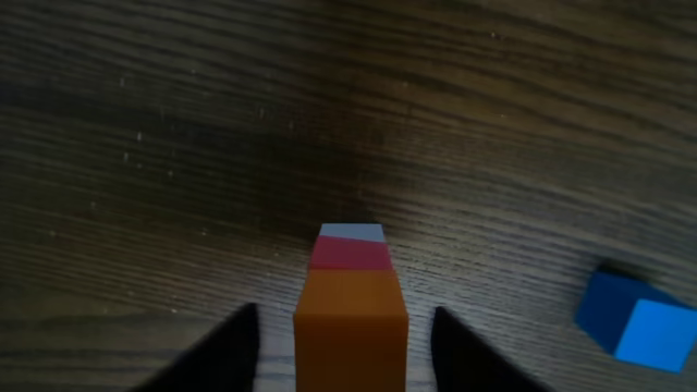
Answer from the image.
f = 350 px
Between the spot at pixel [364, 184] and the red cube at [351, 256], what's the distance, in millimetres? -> distance from the spot at pixel [364, 184] to the red cube at [351, 256] is roughly 45 mm
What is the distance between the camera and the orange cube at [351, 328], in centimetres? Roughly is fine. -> The orange cube at [351, 328] sits 8 cm from the camera.
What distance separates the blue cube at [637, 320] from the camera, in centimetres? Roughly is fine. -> Relative to the camera, the blue cube at [637, 320] sits at a depth of 13 cm.
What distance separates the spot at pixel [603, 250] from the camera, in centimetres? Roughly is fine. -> The z-distance from the camera to the spot at pixel [603, 250] is 15 cm.
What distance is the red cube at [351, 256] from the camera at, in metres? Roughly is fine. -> In this image, the depth of the red cube at [351, 256] is roughly 0.11 m.
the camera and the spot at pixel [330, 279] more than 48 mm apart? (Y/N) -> Y
